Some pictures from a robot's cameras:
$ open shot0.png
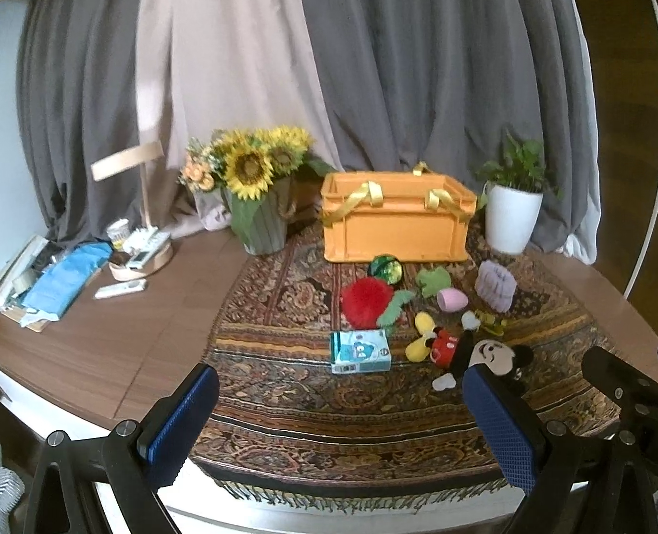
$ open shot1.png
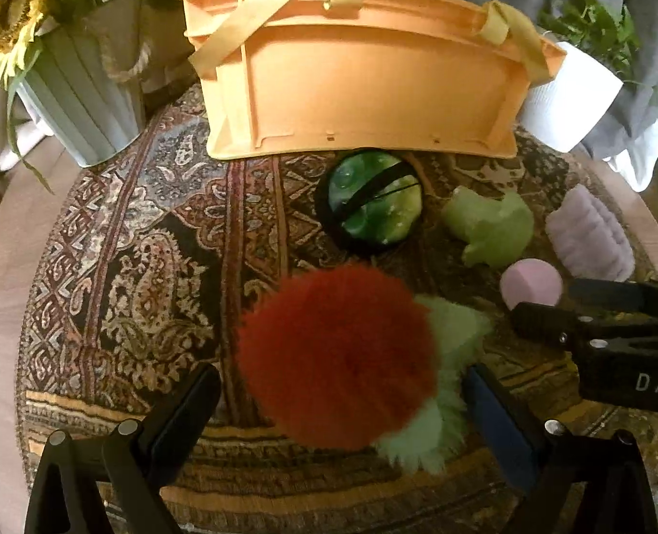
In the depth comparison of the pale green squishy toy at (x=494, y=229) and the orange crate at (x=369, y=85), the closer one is the pale green squishy toy.
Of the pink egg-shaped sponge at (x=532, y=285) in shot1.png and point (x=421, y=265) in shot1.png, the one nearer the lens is the pink egg-shaped sponge at (x=532, y=285) in shot1.png.
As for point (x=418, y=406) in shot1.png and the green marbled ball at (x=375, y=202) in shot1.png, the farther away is the green marbled ball at (x=375, y=202) in shot1.png.
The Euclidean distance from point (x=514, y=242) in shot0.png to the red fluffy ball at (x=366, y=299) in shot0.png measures 43.5 cm.
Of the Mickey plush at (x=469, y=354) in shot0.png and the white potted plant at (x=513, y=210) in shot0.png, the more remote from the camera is the white potted plant.
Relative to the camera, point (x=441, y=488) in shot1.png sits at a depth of 11.1 cm.
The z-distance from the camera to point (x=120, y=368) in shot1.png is 13.4 cm.
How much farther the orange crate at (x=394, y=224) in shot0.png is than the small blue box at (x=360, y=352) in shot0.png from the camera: 20.0 cm.
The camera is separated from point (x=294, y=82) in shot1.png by 17.8 cm.
